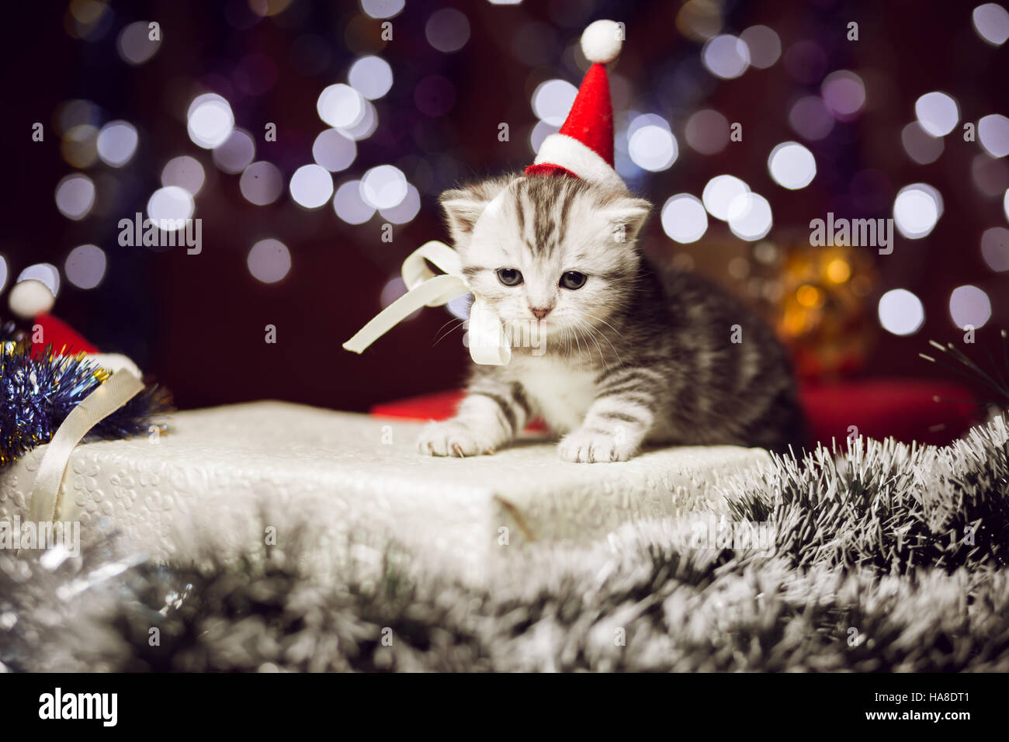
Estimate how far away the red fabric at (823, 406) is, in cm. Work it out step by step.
Edge pixels: (374, 414), (980, 414)
True size ~ 34.8 cm
Size in pixels = 980 - 374 = 606 px
Focal length ~ 1020 px
Distance from the camera = focal length * true size / size in pixels = 1020 * 34.8 / 606 = 58.6 cm
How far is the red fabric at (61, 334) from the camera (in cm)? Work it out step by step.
Edge pixels: (32, 344), (97, 349)
True size ~ 2.7 cm
Size in pixels = sqrt((97 - 32)**2 + (349 - 344)**2) = 65 px
Distance from the camera = focal length * true size / size in pixels = 1020 * 2.7 / 65 = 42.4 cm
